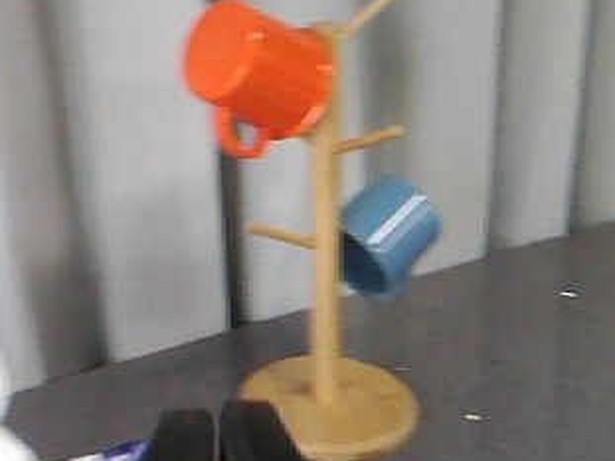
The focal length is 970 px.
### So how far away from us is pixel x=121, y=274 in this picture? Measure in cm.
76.6 centimetres

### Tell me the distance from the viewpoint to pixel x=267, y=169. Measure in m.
0.795 metres

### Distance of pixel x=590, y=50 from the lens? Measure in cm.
95.3 centimetres

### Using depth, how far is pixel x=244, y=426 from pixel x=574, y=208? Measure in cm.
96.2 centimetres

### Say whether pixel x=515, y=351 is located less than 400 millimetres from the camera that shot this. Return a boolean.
false

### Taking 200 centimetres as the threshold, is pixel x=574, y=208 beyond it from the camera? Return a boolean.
false

